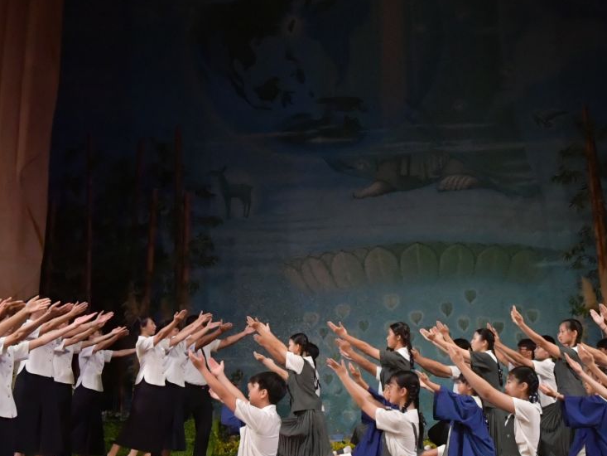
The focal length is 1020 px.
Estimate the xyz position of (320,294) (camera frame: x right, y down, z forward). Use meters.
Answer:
(0.27, 1.02, 15.95)

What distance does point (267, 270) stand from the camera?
1618 centimetres

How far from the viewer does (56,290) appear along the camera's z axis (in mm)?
16120

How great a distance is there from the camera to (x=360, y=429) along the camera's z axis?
320 inches

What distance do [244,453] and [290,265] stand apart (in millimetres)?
9735

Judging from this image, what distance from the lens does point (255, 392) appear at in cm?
631

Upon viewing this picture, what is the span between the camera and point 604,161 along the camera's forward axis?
1591 centimetres

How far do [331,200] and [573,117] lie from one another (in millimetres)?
4147

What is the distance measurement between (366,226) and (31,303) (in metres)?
9.81

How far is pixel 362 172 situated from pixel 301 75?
2059mm

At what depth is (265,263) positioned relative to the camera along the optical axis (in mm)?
16215

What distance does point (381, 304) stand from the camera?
15.7m

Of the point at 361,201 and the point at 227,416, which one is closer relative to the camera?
the point at 227,416

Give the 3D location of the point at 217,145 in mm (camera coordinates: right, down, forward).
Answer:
(-1429, -1384, 16910)

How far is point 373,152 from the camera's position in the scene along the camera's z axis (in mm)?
16525

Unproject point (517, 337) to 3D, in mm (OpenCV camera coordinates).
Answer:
(3172, 1596, 15173)

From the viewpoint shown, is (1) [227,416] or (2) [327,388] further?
(2) [327,388]

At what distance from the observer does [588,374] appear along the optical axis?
20.9 ft

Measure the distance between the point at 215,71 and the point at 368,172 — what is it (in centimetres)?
325

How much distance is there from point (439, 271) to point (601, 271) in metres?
2.42
